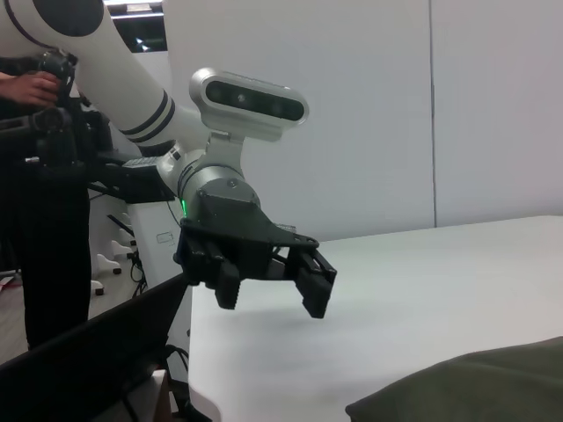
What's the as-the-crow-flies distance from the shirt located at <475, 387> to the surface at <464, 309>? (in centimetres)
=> Best guess: 19.4 cm.
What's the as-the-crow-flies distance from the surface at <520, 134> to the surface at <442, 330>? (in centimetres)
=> Best guess: 50.0 cm.
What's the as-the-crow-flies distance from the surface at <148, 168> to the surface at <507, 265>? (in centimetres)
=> Best guess: 114.9 cm.
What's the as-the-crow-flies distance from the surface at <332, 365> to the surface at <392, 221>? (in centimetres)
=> Best guess: 46.0 cm.
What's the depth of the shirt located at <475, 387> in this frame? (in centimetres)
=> 32.9 cm.
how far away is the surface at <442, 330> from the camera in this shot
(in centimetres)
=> About 47.6 cm.
